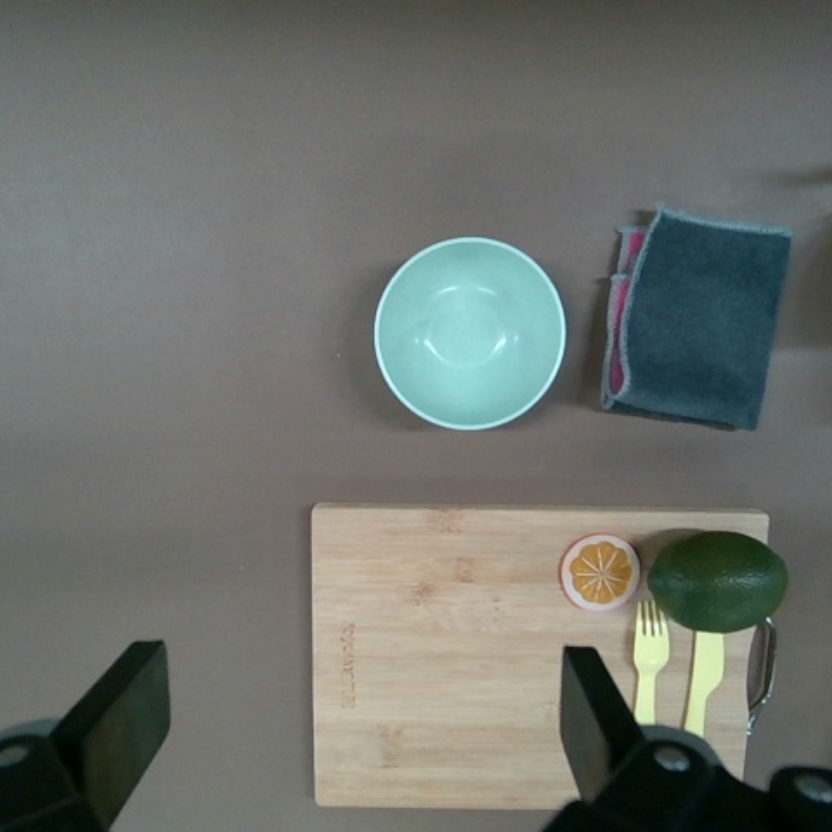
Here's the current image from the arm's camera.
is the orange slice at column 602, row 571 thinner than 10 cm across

Yes

